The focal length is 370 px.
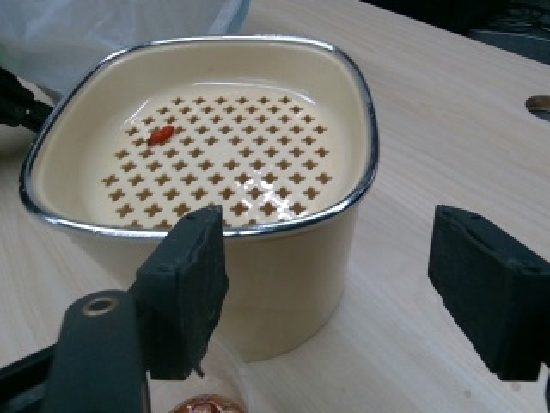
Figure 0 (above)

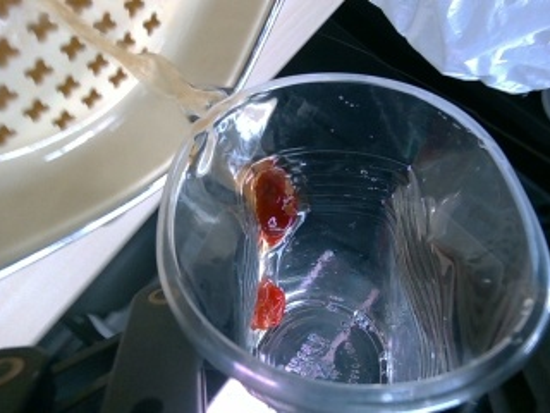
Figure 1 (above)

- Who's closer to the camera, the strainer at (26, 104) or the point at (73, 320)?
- The strainer at (26, 104).
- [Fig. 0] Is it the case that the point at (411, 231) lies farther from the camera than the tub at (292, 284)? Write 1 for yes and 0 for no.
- 1
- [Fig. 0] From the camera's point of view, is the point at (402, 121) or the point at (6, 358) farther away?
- The point at (402, 121).
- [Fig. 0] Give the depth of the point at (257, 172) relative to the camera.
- Approximately 17.8 cm.
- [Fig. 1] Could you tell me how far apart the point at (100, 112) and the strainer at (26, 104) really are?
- Approximately 5.8 cm.
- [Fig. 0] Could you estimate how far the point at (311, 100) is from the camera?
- Approximately 21.4 cm.
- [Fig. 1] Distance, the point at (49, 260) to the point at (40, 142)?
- Approximately 16.4 cm.
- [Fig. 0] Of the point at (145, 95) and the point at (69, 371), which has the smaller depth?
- The point at (69, 371).
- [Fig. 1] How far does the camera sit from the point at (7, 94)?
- Approximately 21.8 cm.
